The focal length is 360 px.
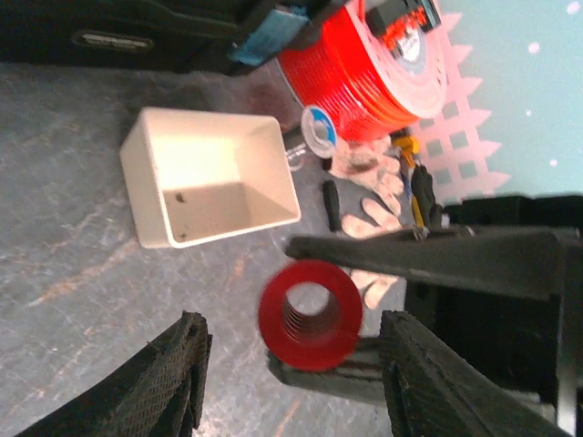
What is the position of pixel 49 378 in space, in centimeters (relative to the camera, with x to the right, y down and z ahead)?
(-17.7, 11.1, 25.1)

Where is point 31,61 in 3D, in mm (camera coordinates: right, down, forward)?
(-207, -126, 274)

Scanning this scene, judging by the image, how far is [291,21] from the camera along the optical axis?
309 mm

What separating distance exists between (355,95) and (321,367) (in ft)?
1.411

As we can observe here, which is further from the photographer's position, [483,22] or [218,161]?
[483,22]

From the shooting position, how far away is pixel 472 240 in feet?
0.333

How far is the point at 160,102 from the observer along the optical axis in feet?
1.168

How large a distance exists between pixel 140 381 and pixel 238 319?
313 mm

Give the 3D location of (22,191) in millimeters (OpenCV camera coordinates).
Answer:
(-205, -23, 262)

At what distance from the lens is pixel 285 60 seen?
1.591 ft

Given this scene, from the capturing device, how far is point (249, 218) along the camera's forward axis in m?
0.402

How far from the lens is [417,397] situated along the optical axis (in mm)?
77

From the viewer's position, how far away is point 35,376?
0.246m

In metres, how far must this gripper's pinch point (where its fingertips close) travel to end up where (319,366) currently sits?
0.011

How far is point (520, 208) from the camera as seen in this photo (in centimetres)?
12.2

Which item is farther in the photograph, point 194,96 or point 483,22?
point 483,22

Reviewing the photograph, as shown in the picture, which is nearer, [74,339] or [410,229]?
[410,229]

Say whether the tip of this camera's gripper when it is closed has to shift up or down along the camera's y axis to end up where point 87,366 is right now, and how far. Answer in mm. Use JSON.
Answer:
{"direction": "down", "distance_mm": 77}

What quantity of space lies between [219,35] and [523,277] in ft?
0.943

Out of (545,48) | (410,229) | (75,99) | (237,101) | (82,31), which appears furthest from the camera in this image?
(545,48)

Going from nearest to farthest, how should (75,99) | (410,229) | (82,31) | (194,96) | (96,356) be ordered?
(410,229) → (82,31) → (96,356) → (75,99) → (194,96)

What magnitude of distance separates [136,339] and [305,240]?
9.91 inches

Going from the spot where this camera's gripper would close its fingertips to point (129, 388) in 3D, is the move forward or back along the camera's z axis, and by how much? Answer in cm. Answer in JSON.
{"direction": "back", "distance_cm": 3.3}

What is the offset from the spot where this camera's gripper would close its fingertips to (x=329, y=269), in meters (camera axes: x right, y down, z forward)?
(0.008, -0.020, 0.005)

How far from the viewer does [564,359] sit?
3.71 inches

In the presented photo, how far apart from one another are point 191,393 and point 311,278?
43mm

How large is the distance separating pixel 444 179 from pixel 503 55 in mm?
244
